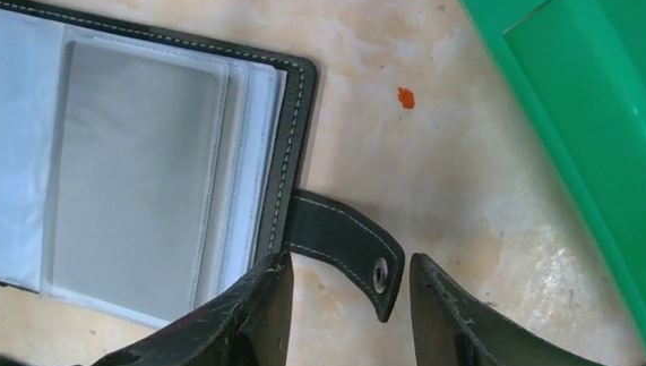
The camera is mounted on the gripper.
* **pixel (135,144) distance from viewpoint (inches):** 6.6
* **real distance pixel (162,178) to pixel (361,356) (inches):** 3.6
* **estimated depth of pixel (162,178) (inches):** 6.6
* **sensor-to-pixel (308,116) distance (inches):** 6.2
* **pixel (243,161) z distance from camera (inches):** 6.3
